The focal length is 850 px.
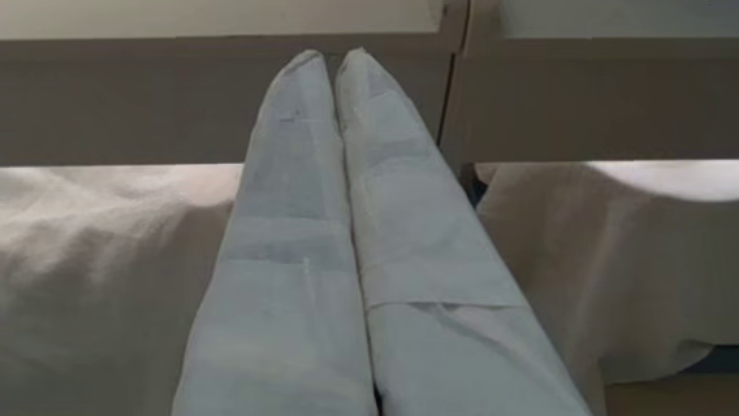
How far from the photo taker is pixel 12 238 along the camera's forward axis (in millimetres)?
741

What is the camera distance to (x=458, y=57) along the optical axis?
48.7 centimetres

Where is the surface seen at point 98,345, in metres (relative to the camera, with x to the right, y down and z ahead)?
(-0.251, 0.127, 0.771)

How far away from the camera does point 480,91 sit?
506mm

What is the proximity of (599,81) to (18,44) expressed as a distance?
1.081ft

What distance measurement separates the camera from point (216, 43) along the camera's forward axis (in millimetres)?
451

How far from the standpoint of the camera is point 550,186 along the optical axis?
81.7 cm

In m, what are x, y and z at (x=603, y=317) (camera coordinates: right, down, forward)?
(0.213, 0.100, 0.834)

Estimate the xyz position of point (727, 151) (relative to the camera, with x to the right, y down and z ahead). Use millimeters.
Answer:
(222, -37, 563)

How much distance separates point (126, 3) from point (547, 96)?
0.824 feet

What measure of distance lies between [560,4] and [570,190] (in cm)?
33.2

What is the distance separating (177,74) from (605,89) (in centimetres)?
24.9

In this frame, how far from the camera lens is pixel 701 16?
0.501 m

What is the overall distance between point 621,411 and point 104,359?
0.505m

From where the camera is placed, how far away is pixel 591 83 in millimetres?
508

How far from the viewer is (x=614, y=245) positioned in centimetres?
79.3

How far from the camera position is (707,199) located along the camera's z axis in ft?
2.528
